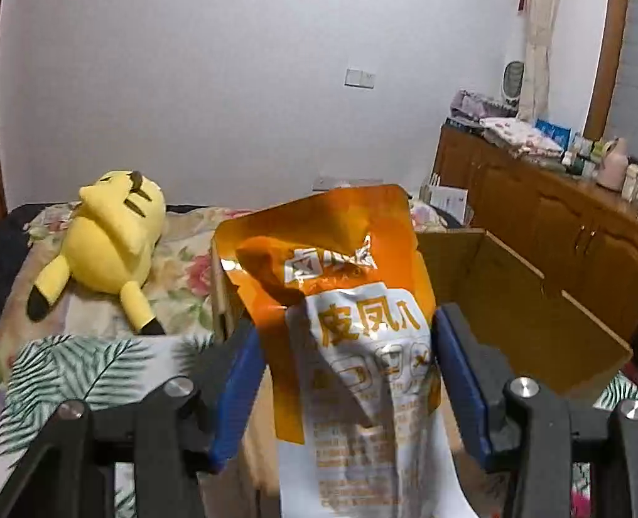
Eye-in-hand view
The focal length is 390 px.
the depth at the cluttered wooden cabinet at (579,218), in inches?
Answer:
roughly 51.8 inches
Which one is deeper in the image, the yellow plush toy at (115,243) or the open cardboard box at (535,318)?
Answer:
the yellow plush toy
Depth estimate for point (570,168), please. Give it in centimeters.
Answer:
roughly 151.8 centimeters
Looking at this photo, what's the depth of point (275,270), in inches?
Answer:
roughly 4.6 inches
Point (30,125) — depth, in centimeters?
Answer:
roughly 146.5 centimeters
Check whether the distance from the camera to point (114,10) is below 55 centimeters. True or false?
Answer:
false
